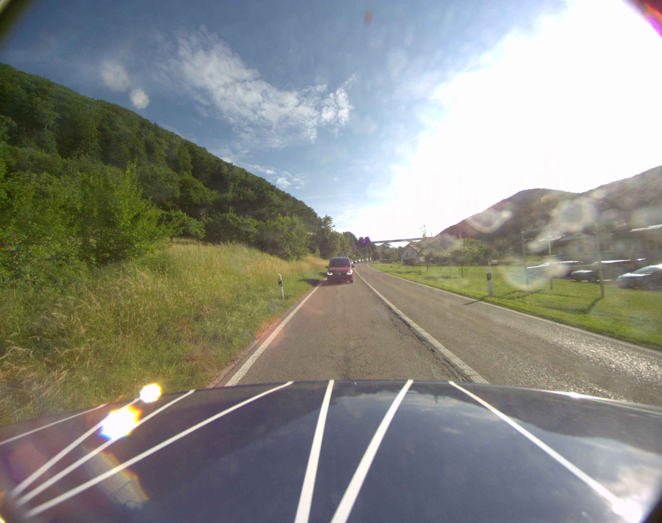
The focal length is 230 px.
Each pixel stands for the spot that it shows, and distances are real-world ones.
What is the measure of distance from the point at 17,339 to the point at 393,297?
31.3 ft

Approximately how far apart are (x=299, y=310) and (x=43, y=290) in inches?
251

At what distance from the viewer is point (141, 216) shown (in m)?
8.70

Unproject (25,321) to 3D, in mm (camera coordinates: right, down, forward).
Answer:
(-5751, 1066, 4361)

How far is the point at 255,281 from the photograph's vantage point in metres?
11.6

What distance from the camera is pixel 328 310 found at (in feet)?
25.1

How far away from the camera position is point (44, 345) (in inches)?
134

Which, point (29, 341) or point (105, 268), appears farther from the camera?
point (105, 268)

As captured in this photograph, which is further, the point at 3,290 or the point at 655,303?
the point at 655,303

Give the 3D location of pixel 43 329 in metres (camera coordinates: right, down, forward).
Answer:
(-4.75, 1.08, 3.82)

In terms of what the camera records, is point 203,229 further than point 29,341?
Yes

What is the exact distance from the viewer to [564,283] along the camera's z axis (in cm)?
2011

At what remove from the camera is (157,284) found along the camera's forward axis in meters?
7.13

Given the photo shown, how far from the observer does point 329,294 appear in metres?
11.6

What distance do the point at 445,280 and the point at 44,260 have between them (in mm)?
20153

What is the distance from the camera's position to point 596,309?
7.66 meters

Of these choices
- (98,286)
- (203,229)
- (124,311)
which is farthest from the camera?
(203,229)

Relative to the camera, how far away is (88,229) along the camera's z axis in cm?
704

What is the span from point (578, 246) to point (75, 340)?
59.9m

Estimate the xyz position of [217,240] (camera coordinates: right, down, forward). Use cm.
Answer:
(-2261, -465, 4572)

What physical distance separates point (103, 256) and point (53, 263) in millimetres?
1185

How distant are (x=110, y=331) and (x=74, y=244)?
15.1ft

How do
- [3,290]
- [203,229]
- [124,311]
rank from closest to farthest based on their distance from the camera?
[124,311] → [3,290] → [203,229]
